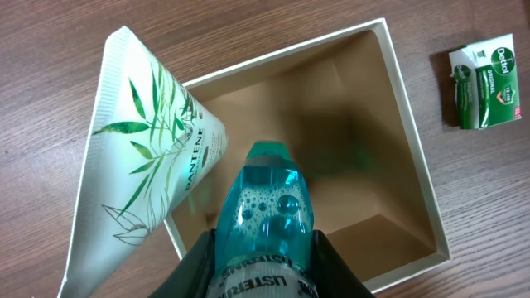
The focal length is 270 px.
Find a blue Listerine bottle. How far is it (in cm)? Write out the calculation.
Pixel: (263, 232)
Edge pixels: (219, 220), (313, 219)
Size in pixels = √((313 − 219)² + (220 − 219)²) = 94 px
Actual size ≈ 3.2 cm
Distance = focal length × actual size / size in pixels = 270 × 3.2 / 94 = 9.2 cm
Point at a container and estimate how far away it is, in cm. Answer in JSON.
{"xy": [313, 96], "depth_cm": 28.0}
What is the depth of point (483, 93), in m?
0.263
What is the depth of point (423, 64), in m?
0.287
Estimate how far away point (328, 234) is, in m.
0.296
